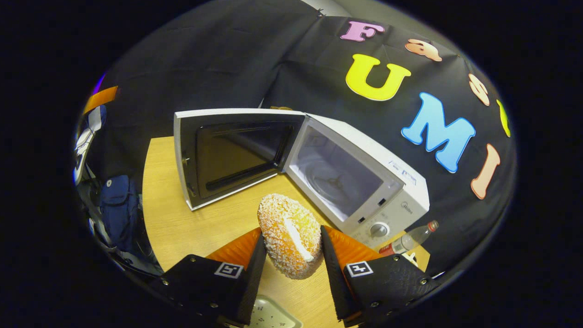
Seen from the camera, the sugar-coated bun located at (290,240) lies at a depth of ten centimetres.
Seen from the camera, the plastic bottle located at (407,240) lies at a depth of twenty-two centimetres.
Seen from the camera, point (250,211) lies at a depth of thirty-four centimetres.
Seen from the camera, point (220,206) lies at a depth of thirty-one centimetres.
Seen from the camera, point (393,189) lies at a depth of twenty-four centimetres.
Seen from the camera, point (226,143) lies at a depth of twenty-five centimetres.
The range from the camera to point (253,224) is thirty-one centimetres.
